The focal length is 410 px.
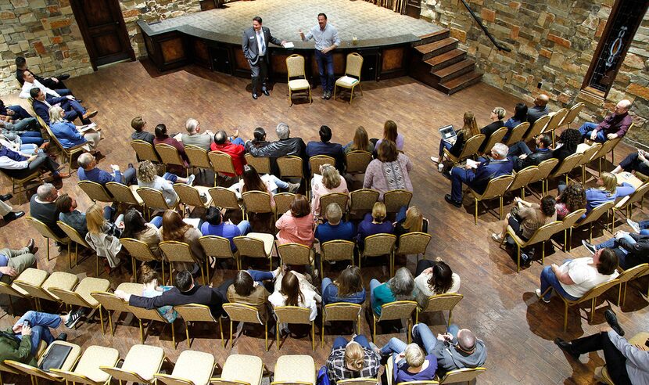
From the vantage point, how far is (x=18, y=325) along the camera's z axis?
4.44 metres

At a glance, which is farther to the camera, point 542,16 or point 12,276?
point 542,16

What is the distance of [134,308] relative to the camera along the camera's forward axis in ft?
14.7

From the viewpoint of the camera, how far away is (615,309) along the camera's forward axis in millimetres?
5188

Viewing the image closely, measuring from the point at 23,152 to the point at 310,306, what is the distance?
5865 mm

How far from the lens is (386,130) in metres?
6.32

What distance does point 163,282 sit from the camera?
5379 millimetres

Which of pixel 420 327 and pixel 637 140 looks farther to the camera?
pixel 637 140

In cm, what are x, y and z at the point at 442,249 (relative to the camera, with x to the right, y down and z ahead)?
(170, 82, 593)

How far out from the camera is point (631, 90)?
766cm

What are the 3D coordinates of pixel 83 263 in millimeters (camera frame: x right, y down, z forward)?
(-3412, 1001, 5801)

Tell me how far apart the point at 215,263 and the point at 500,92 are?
7726mm

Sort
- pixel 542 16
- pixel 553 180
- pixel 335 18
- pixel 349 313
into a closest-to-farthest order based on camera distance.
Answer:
pixel 349 313 → pixel 553 180 → pixel 542 16 → pixel 335 18

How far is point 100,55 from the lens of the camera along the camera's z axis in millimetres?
10352

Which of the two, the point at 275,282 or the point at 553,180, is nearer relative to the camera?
the point at 275,282

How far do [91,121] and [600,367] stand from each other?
9.48 m

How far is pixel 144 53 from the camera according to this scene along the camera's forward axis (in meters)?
10.8

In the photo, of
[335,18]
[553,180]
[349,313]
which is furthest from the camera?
[335,18]

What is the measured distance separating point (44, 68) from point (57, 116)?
146 inches

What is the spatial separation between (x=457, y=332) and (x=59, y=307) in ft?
16.1

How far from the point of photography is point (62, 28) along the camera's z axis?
9.57 m

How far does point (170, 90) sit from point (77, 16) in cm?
280

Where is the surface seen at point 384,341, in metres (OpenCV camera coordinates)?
(0.71, 1.77, 4.86)
